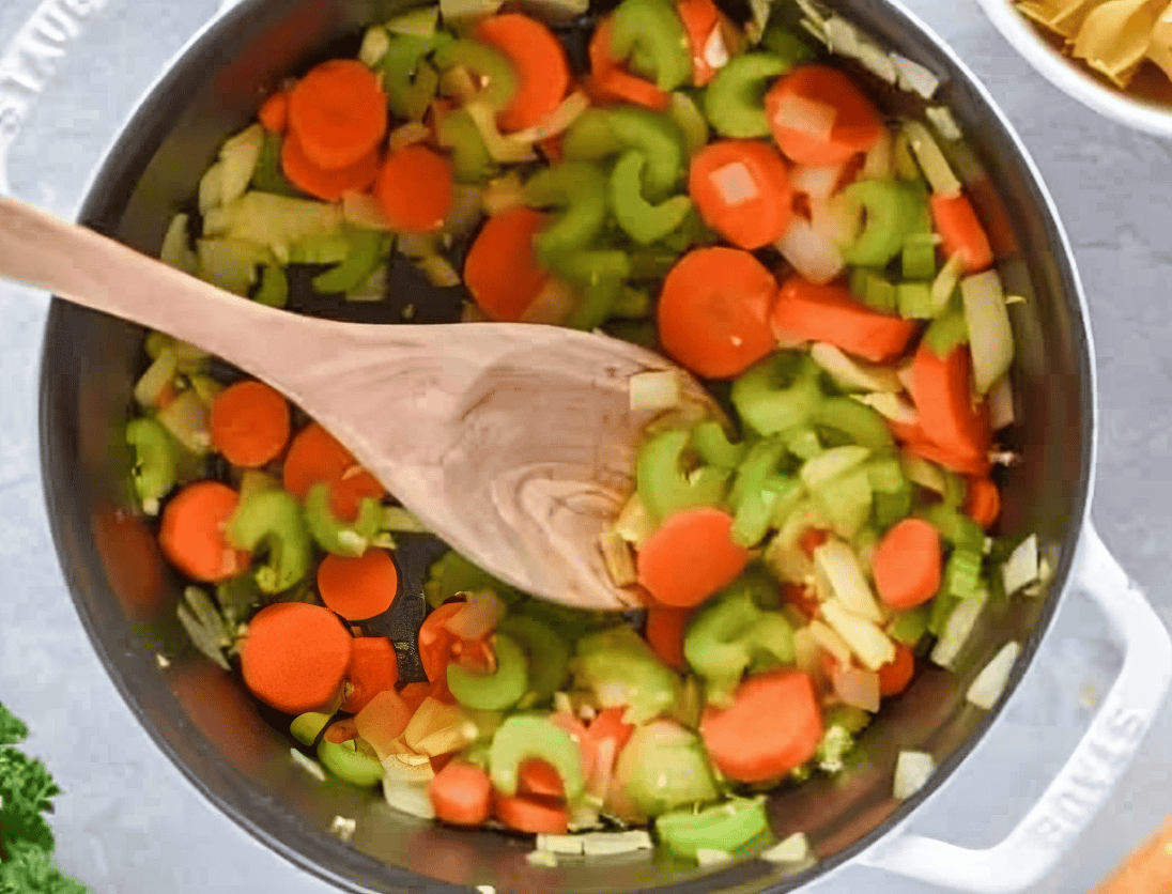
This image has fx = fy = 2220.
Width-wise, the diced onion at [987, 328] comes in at 1.0 cm.
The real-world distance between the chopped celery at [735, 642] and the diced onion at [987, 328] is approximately 10.1 cm.
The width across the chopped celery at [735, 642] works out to 2.1 cm.
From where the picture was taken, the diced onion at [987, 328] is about 53.8 cm away.
